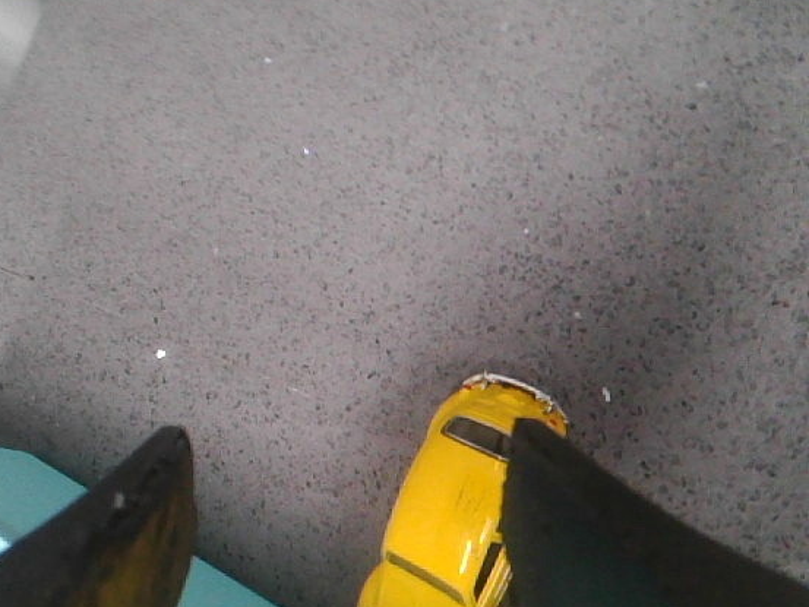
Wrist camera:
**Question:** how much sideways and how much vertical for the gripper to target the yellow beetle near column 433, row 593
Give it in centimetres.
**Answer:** 3.1 centimeters to the right, 9.7 centimeters down

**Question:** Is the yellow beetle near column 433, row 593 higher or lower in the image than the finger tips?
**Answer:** lower

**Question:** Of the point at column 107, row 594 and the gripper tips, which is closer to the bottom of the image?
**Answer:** the point at column 107, row 594

